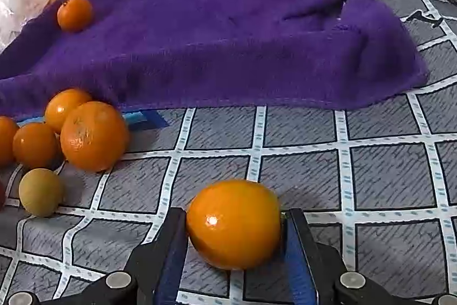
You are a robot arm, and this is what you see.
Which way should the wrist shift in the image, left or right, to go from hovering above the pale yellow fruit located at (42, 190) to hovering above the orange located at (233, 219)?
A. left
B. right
B.

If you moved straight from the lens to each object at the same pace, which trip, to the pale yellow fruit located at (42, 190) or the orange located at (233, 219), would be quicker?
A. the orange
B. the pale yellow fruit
A.

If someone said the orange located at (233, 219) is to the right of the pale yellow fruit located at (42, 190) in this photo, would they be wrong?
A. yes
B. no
B.

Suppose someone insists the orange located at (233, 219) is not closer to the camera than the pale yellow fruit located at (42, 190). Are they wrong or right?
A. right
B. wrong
B.

